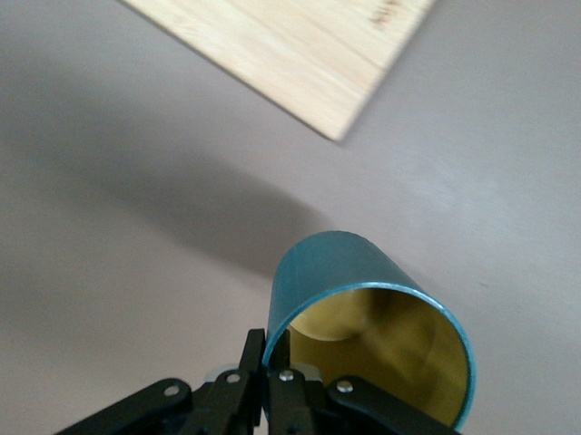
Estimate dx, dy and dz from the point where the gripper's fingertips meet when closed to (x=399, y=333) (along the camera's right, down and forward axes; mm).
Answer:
(69, 2, 26)

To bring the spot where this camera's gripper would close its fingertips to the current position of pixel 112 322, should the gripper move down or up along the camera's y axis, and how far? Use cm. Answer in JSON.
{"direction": "down", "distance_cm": 3.9}

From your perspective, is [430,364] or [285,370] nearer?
[285,370]

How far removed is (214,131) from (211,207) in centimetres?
6.5

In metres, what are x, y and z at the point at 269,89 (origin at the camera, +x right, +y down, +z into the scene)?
(-0.019, -0.104, 0.281)

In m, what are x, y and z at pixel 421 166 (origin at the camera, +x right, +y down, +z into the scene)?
(0.108, -0.044, 0.293)

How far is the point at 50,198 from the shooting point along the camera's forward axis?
30.8 cm

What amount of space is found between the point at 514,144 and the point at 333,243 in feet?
0.68

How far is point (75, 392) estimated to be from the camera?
0.35 meters

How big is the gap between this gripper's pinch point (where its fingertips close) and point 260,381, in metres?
0.03

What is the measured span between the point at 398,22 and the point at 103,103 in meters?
0.24

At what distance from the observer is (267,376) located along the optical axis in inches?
4.99

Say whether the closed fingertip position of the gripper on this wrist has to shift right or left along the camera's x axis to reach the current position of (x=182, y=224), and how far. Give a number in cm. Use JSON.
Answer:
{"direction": "left", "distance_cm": 8.6}

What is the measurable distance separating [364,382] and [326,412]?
15mm

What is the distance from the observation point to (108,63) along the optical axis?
0.926ft

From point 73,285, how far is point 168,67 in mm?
218

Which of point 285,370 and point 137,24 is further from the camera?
point 137,24

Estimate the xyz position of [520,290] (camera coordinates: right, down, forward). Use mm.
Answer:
(205, 64, 313)

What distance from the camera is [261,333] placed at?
0.503ft

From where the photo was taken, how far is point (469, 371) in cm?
13.1

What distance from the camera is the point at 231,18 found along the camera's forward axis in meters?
0.27

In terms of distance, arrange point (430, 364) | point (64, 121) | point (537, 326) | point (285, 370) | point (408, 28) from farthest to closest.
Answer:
point (537, 326) > point (64, 121) > point (408, 28) > point (430, 364) > point (285, 370)

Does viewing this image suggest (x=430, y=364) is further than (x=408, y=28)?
No

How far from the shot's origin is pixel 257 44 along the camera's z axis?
0.27 metres

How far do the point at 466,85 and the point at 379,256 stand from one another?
19.5 cm

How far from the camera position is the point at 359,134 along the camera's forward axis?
0.947ft

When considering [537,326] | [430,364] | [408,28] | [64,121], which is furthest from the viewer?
[537,326]
